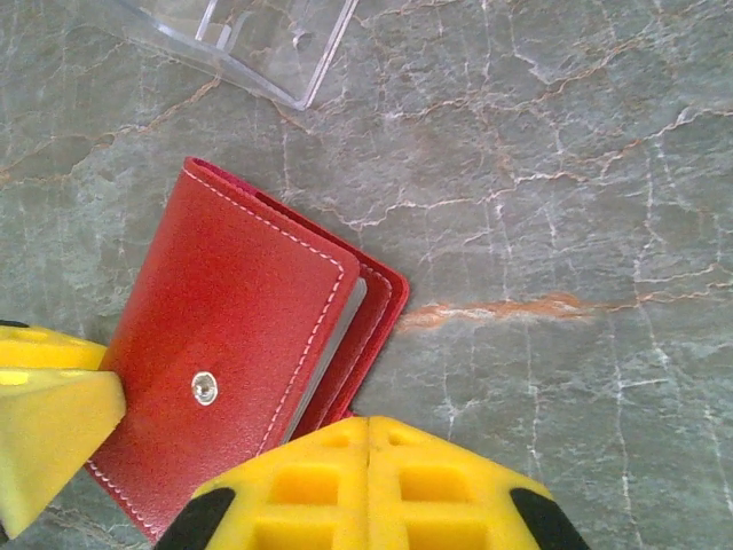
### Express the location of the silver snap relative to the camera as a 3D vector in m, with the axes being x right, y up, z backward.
(-0.045, -0.032, -0.121)

